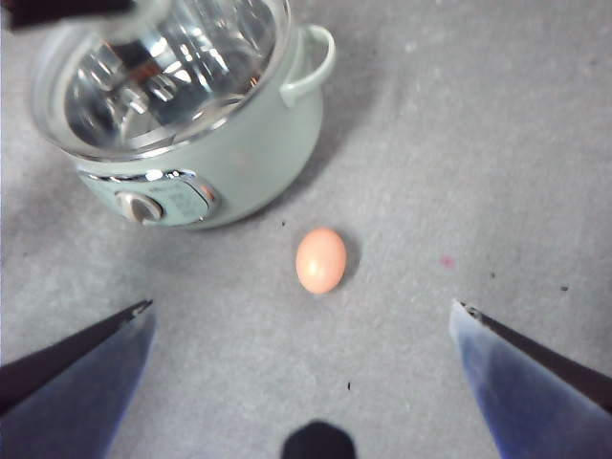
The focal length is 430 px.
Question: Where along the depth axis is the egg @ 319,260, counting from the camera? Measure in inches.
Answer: around 14.2 inches

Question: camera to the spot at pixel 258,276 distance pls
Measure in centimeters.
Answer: around 40.7 centimeters

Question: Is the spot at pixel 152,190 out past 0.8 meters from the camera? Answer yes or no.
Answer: no

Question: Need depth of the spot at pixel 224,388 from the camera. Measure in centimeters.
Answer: around 36.7 centimeters

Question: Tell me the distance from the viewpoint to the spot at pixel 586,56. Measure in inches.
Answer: around 16.9 inches

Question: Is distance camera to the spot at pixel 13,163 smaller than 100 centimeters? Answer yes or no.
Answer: yes

